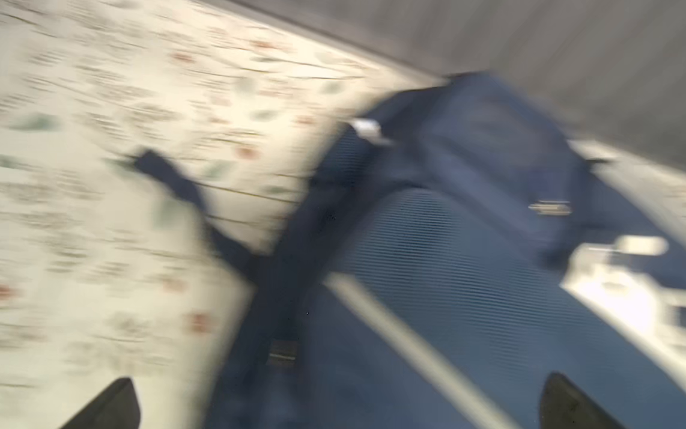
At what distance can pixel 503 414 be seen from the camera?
0.698 ft

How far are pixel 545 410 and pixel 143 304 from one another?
278 millimetres

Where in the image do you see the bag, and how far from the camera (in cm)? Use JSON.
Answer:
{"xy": [444, 306], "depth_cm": 23.2}

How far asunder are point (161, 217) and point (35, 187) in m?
0.095

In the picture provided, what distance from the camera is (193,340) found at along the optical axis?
0.298 meters

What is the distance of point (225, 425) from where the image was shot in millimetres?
243

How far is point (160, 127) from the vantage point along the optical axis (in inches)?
14.41

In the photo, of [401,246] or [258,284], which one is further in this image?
[258,284]

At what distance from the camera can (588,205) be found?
0.337m

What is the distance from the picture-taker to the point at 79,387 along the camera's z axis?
0.874 ft

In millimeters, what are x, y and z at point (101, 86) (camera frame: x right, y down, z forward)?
(-227, -114, 366)

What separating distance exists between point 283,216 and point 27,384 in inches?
7.91

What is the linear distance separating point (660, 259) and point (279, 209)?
31.7 centimetres

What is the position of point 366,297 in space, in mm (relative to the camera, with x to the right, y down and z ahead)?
(12, 40, 224)

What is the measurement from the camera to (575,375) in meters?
0.236

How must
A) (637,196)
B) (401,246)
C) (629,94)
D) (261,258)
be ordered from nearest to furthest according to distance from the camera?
(401,246) → (261,258) → (637,196) → (629,94)

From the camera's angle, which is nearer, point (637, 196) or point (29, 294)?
point (29, 294)

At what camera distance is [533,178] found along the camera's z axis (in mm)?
329
